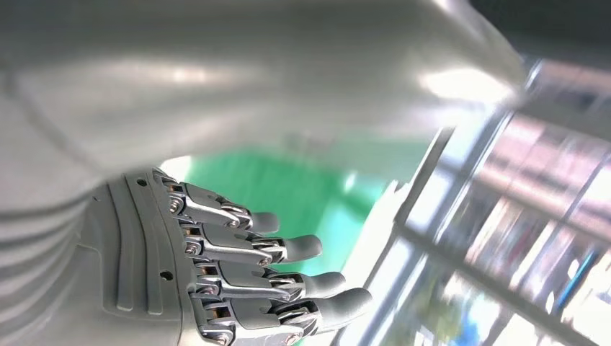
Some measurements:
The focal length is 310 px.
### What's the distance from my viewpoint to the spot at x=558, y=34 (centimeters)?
~20.6cm

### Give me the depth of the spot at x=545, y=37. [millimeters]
~210mm

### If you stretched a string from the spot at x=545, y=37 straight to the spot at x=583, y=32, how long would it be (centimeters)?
~1.9cm

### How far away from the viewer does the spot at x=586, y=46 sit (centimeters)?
~19.7cm

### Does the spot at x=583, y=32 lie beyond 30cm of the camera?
no

